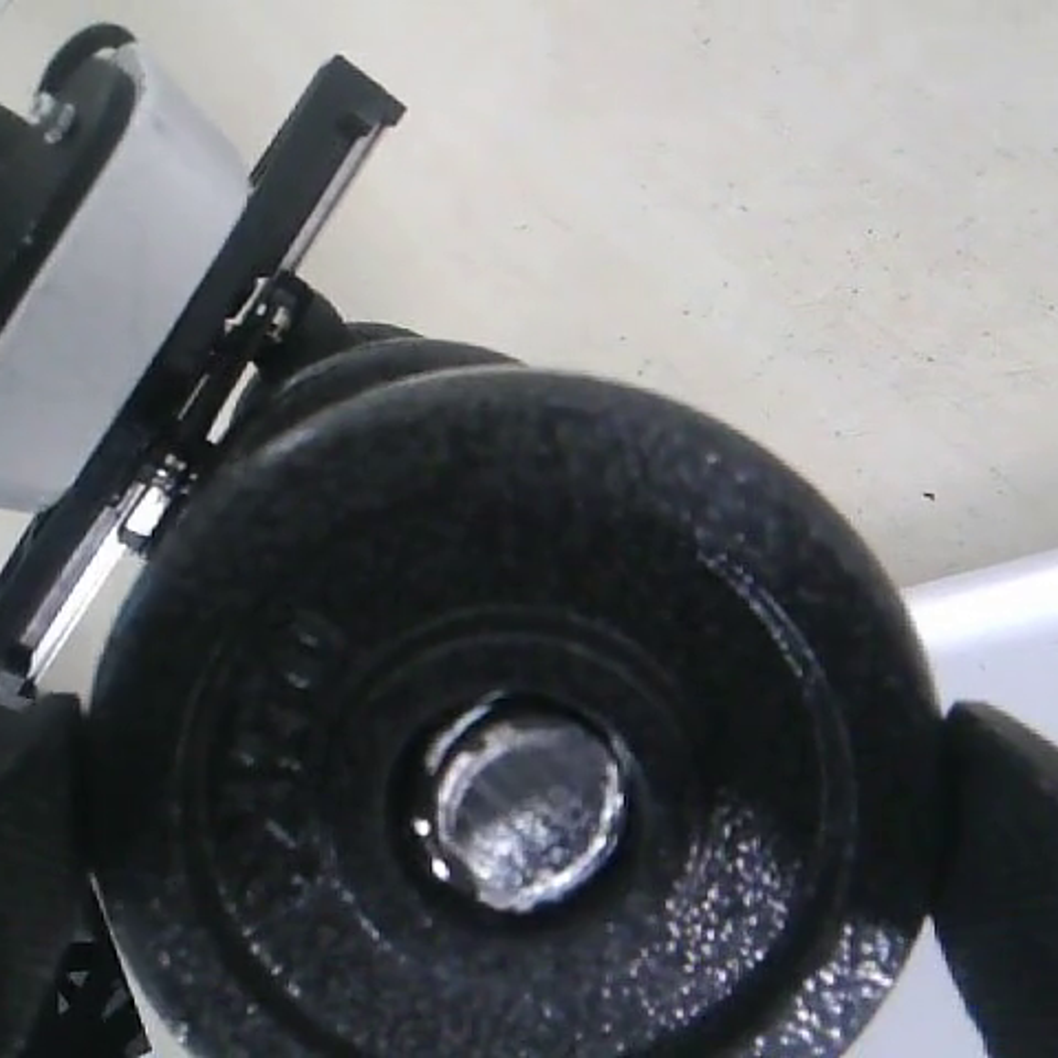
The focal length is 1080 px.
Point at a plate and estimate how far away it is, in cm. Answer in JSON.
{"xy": [508, 726], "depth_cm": 9.0}
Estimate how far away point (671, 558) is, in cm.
9.0
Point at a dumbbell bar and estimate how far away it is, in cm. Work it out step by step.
Pixel: (527, 805)
Opposite edges: (455, 752), (597, 875)
Apparent span = sqrt((597 - 455)^2 + (875 - 752)^2) = 188 px
Real span: about 1.5 cm
Distance = focal length * real span / apparent span = 1080 * 1.5 / 188 = 8.6 cm
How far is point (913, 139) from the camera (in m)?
0.386
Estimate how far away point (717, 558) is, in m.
0.091
